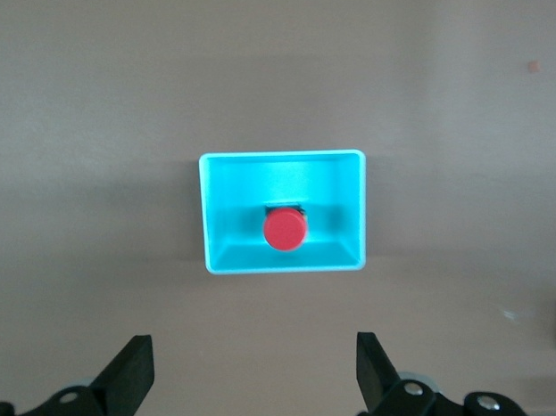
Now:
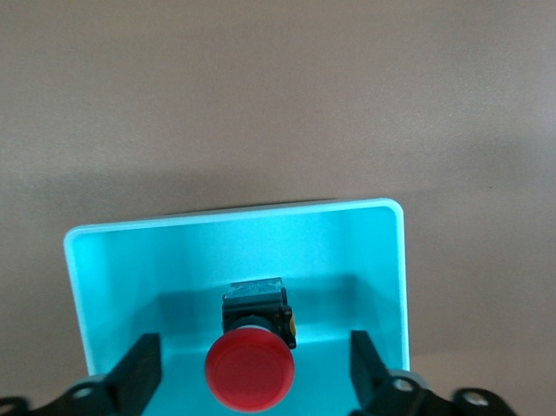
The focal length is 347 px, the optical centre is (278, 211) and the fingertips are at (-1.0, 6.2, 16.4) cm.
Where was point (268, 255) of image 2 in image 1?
[291, 187]
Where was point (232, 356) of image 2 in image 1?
[276, 219]
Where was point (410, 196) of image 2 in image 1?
[374, 158]
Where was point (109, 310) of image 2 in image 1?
[212, 204]
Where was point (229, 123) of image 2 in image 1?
[274, 109]
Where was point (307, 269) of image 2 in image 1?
[313, 199]
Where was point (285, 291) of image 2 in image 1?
[300, 205]
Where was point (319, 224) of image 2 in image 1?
[321, 171]
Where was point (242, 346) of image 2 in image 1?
[281, 214]
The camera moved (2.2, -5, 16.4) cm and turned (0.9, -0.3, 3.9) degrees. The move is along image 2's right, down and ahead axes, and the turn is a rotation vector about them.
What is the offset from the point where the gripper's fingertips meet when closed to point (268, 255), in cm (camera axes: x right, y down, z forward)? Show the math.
Match in image 1: (291, 187)
Lens distortion: small
With the camera's turn undone = (291, 187) rotated by (-0.9, 0.3, -3.9) degrees = (291, 192)
Disparity in y = 192 - 255 = -63 px
Pixels from centre = 192 - 211 = -19 px
Depth = (focal length * move down - pixels from centre * move ahead) / disparity = (347 * (-5) - (-19) * 16.4) / (-63) = (-1735 - (-311.6)) / (-63) = -1423.4 / (-63) = 22.6 cm
Right of the camera = (x - centre x) * depth / focal length = (268 - 278) * 22.6 / 347 = -0.7 cm
Down from the camera = (y - centre y) * depth / focal length = (255 - 211) * 22.6 / 347 = 2.9 cm
From the fingertips = (right, down, depth) - fingertips = (-0.7, 2.9, 22.6) - (-1.0, 6.2, 16.4) = (0.3, -3.3, 6.2) cm
Is that point where the fingertips would close? no
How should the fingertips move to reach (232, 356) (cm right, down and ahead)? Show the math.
Match in image 1: (276, 219)
Lens distortion: small
With the camera's turn undone = (276, 219) rotated by (-0.9, 0.3, -3.9) degrees = (279, 225)
Disparity in y = 225 - 356 = -131 px
Pixels from centre = 225 - 211 = 14 px
Depth = (focal length * move down - pixels from centre * move ahead) / disparity = (347 * (-5) - 14 * 16.4) / (-131) = (-1735 - 229.6) / (-131) = -1964.6 / (-131) = 15.0 cm
Right of the camera = (x - centre x) * depth / focal length = (232 - 278) * 15.0 / 347 = -2.0 cm
Down from the camera = (y - centre y) * depth / focal length = (356 - 211) * 15.0 / 347 = 6.3 cm
From the fingertips = (right, down, depth) - fingertips = (-2.0, 6.3, 15.0) - (-1.0, 6.2, 16.4) = (-1.0, 0.1, -1.4) cm
Is that point where the fingertips would close? yes
